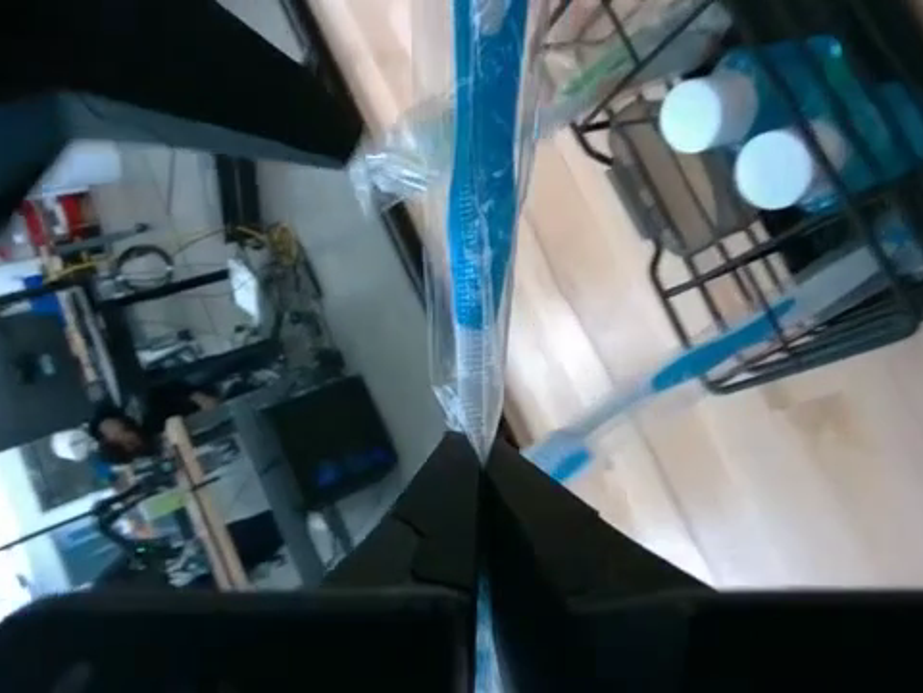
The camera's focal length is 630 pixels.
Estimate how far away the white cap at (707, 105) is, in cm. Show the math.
Real size ≈ 2.3 cm
Endpoints: (700, 77), (717, 144)
Apparent size = √((717 - 700)² + (144 - 77)²) = 69 px
Depth = focal length · real size / apparent size = 630 · 2.3 / 69 = 21.0 cm
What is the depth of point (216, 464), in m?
2.59
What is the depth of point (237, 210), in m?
2.99
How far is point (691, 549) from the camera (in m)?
0.40
